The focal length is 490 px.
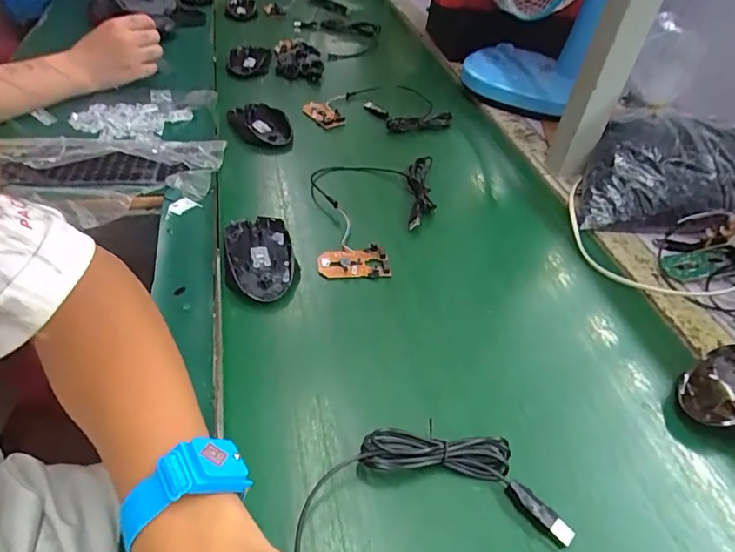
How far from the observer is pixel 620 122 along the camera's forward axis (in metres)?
0.59

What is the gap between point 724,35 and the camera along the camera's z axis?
0.57 metres

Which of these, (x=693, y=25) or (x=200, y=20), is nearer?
(x=693, y=25)

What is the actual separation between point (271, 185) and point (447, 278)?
24.8 centimetres

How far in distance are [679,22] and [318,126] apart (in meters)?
0.44

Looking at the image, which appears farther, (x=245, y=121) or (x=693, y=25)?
(x=245, y=121)

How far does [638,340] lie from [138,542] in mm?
405

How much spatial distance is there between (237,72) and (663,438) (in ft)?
2.49

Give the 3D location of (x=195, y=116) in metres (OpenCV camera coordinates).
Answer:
(-0.223, -0.206, 0.629)

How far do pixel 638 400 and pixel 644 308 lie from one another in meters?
0.12

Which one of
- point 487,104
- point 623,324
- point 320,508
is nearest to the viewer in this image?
point 320,508

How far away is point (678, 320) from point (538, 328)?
5.83 inches

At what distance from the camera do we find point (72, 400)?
0.30 metres

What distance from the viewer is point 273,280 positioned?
446mm

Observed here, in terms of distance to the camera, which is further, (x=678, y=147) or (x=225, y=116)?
(x=225, y=116)

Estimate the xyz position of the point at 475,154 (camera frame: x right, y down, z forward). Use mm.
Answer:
(161, -181, 726)

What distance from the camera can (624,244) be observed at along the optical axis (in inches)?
21.25

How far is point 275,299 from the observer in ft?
1.42

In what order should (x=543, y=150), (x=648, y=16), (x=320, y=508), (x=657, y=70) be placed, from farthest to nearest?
(x=543, y=150) → (x=657, y=70) → (x=648, y=16) → (x=320, y=508)

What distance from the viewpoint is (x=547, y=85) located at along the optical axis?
75.9 cm

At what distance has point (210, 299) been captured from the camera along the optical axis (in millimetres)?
423

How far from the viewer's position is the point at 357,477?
32.5cm

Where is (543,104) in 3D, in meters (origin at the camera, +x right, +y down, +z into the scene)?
(0.281, -0.275, 0.779)
